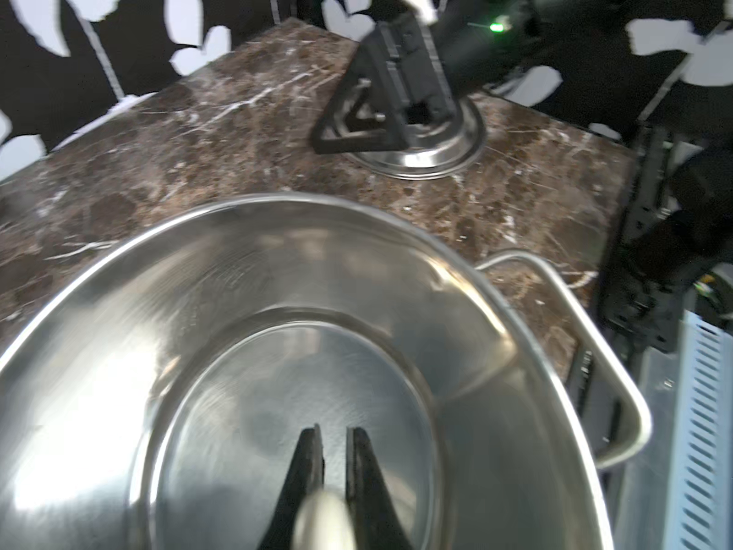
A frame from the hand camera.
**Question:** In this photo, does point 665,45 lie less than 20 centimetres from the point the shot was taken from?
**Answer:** No

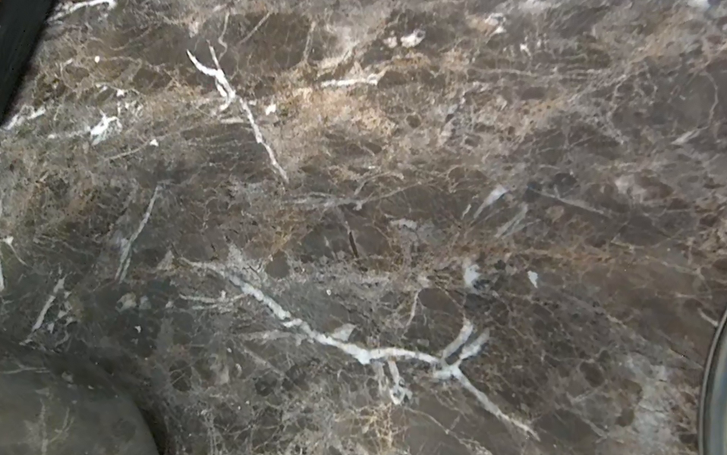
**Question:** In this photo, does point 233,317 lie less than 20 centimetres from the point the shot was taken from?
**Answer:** No

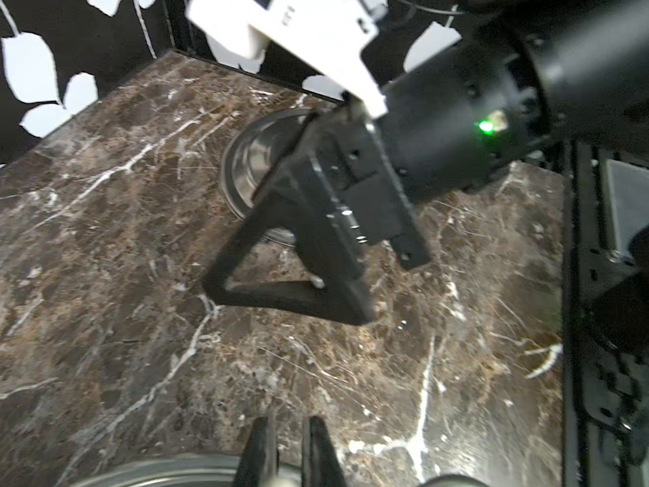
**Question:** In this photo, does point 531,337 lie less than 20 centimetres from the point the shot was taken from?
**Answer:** No

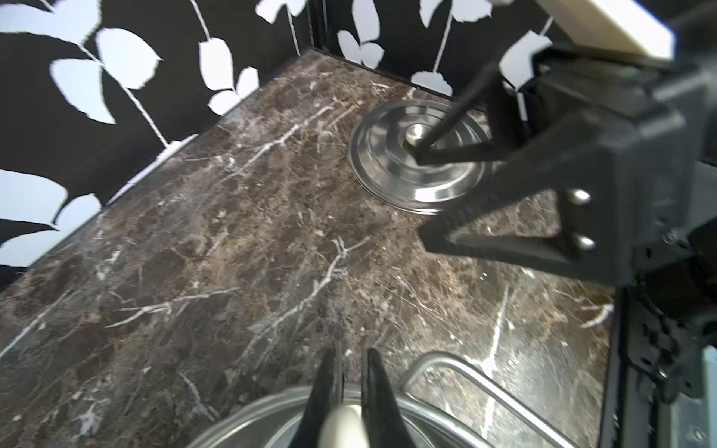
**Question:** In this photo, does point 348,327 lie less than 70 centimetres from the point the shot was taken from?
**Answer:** Yes

